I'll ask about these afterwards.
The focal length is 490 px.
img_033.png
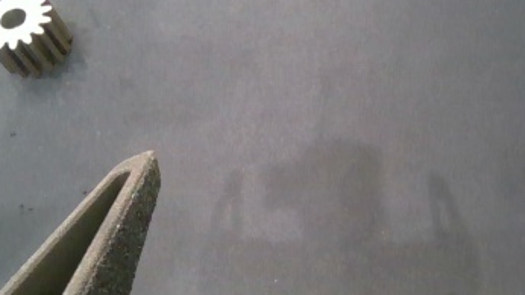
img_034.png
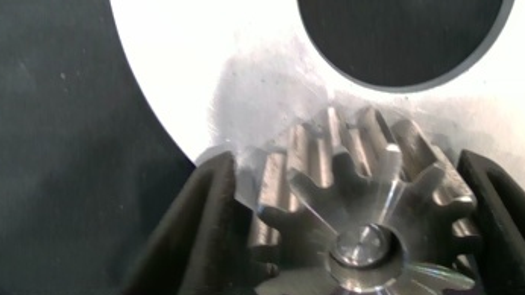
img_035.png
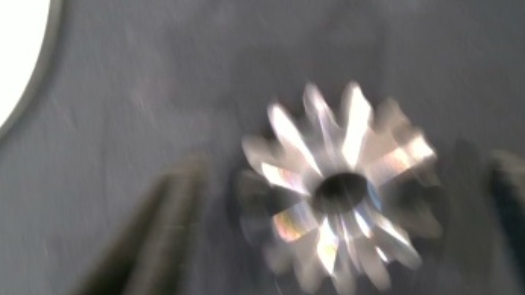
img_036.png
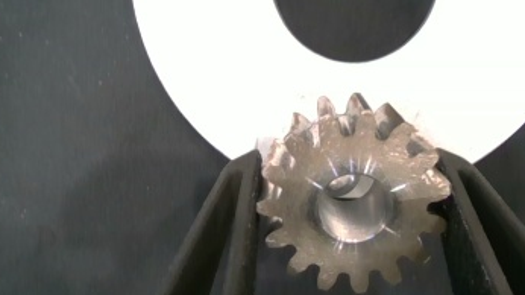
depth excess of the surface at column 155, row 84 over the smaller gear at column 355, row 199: 66 mm
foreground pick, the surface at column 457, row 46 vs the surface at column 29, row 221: The surface at column 457, row 46
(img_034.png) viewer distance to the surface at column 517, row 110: 119 mm
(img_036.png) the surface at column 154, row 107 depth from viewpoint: 173 mm
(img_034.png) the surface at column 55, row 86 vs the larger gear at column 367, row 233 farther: The surface at column 55, row 86
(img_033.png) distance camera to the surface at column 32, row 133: 277 mm
